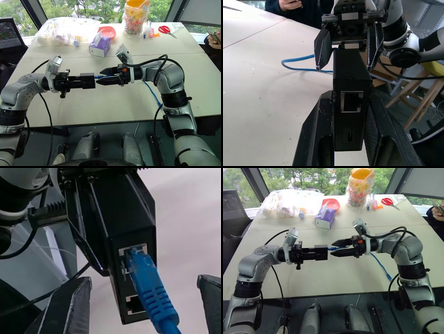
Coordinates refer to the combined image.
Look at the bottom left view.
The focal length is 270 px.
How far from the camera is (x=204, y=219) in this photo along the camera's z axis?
33.7 centimetres

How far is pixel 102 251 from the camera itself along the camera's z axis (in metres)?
0.12

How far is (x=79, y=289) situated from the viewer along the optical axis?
0.284 ft

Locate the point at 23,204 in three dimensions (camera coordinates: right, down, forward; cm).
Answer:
(-8.6, -4.6, 27.8)

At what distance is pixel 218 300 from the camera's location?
83 mm

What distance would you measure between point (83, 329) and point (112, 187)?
3.16 inches

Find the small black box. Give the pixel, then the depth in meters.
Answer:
(124, 241), 0.116 meters

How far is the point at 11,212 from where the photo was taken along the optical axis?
11.09 inches

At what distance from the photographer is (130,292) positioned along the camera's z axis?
12.8cm

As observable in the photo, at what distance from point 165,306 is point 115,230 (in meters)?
0.04

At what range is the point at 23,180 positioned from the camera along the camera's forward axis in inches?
9.87

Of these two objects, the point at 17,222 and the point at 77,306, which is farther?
the point at 17,222

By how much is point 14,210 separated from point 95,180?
0.16 meters

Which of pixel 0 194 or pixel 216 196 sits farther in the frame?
pixel 216 196

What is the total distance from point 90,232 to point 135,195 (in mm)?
28

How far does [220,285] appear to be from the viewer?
0.08 metres

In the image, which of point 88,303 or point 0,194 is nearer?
point 88,303

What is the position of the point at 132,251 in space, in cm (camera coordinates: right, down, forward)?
(0.9, 0.0, 11.6)
